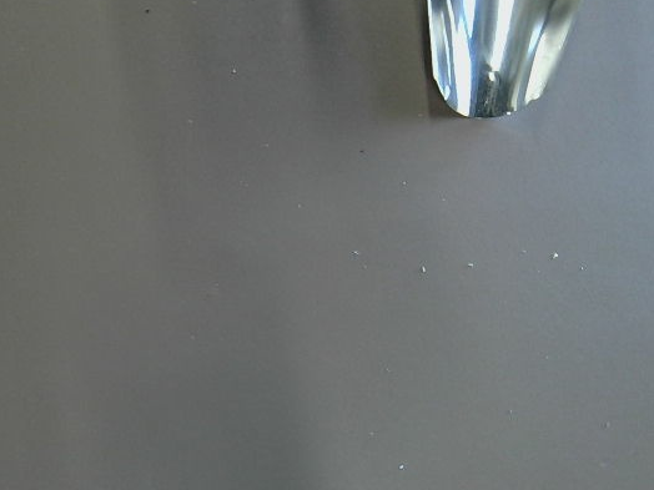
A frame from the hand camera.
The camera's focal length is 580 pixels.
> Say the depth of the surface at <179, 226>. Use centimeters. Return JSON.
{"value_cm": 36.3}
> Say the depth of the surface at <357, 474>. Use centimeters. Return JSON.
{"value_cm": 35.0}
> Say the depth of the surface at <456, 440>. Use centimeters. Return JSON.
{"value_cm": 35.2}
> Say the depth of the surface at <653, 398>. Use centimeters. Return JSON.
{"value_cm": 35.5}
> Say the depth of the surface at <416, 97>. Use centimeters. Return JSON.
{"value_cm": 37.2}
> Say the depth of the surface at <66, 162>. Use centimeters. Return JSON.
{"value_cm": 36.6}
